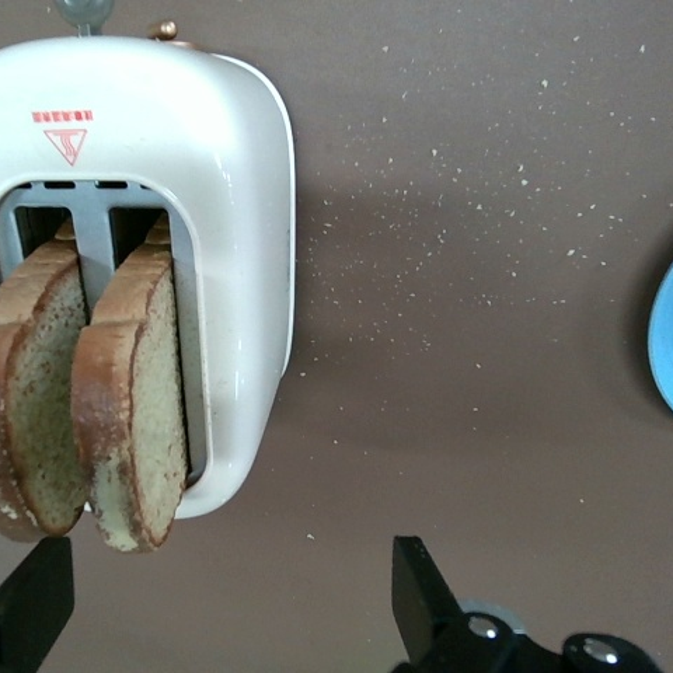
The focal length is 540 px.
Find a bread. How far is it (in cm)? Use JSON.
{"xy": [9, 365], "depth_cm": 17.8}
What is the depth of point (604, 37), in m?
0.303
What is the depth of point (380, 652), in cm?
52.0
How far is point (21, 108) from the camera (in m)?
0.201
